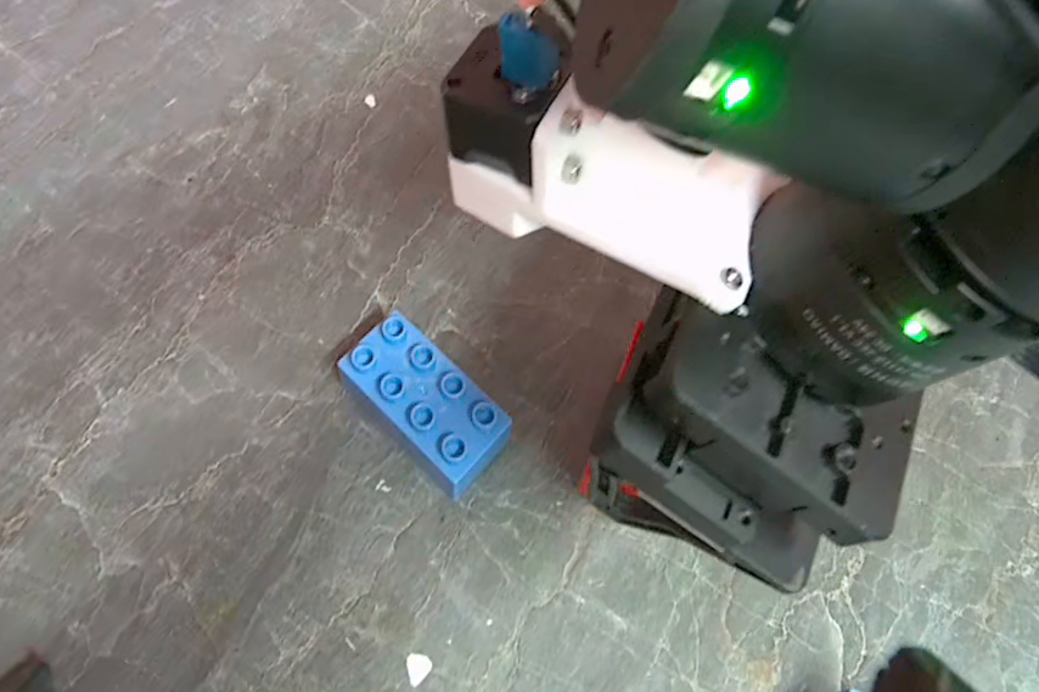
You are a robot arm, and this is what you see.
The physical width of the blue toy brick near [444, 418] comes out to 33 mm.
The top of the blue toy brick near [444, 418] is 22 mm above the table.
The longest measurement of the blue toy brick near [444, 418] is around 64 mm.
